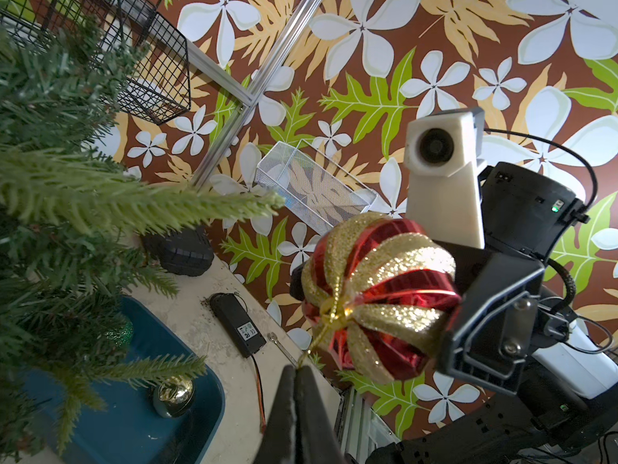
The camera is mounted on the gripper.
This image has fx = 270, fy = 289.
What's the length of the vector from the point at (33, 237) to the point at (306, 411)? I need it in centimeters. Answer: 14.0 cm.
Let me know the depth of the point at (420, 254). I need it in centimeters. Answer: 11.0 cm.
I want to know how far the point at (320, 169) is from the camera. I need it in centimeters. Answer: 73.9 cm.
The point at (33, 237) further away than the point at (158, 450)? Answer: Nope.
